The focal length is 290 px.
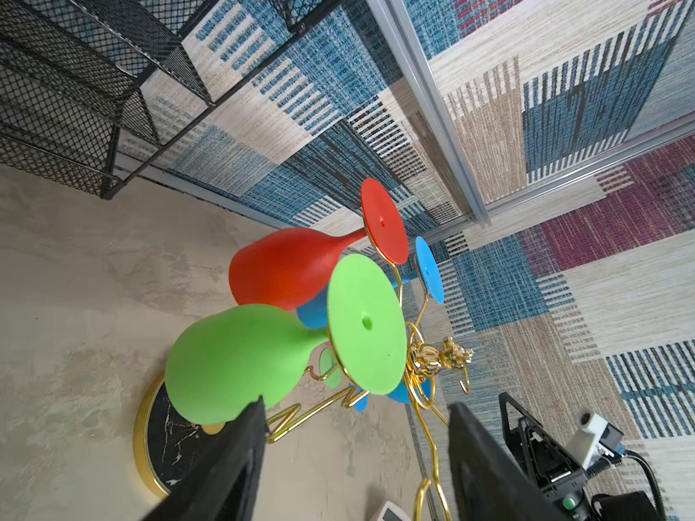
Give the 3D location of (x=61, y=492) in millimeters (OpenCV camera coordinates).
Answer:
(-245, 187, 265)

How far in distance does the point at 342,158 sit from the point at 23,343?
1.526ft

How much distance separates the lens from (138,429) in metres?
0.314

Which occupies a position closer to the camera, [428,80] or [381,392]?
[381,392]

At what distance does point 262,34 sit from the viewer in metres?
0.332

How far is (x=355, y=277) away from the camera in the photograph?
0.570 feet

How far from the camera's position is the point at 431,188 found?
2.334 ft

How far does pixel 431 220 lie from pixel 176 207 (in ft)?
2.200

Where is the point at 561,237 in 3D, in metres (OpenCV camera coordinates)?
(0.567, -0.059, 0.752)

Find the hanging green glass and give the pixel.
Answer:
(236, 361)

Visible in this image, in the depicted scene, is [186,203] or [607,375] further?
[607,375]

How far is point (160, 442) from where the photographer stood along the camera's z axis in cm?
31.7

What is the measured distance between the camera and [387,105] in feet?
1.486

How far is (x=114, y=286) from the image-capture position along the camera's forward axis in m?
0.346

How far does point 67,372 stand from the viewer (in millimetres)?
291

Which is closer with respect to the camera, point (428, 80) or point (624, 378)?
point (428, 80)

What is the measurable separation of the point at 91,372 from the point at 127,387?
0.121ft

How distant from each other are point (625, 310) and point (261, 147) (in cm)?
85.3
